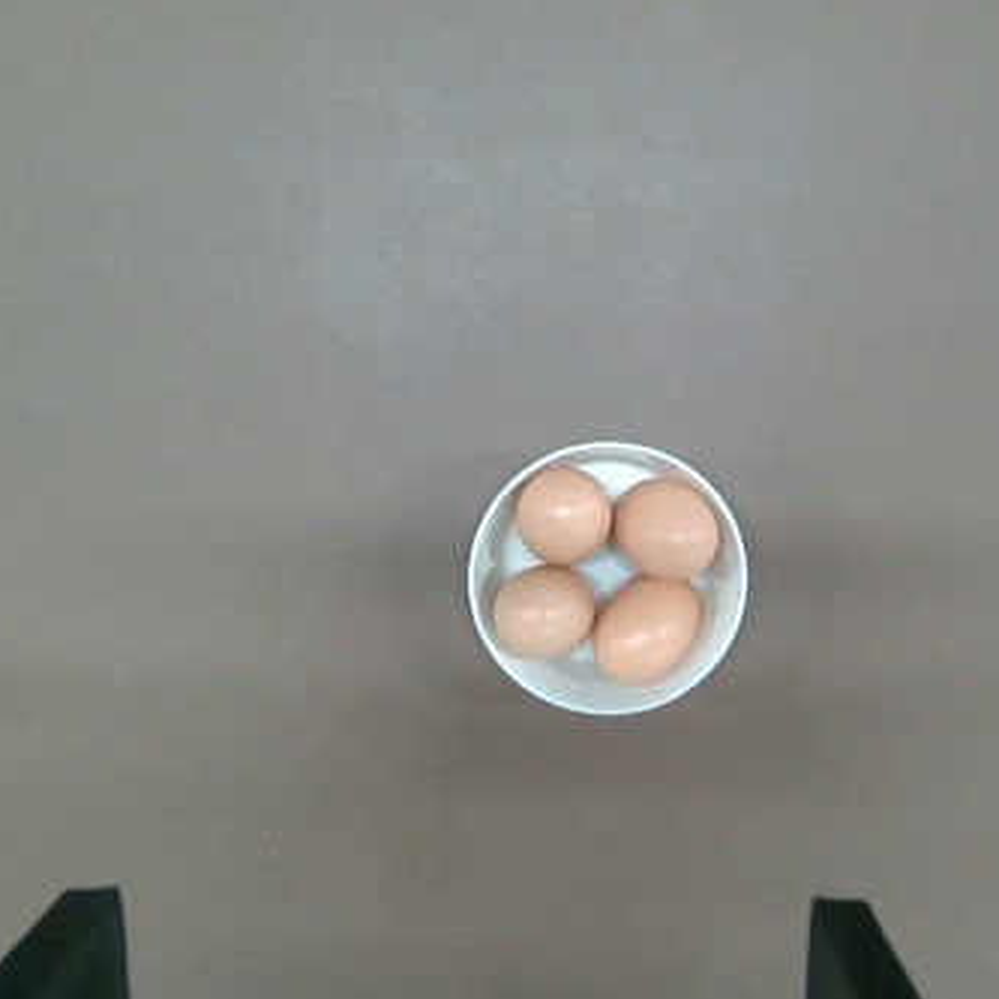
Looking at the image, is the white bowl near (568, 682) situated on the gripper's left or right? Right
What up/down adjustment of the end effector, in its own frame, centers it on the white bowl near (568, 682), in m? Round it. Down 0.06 m
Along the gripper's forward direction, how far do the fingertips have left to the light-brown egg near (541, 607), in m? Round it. 0.33 m
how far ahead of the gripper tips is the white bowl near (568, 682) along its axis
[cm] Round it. 34 cm
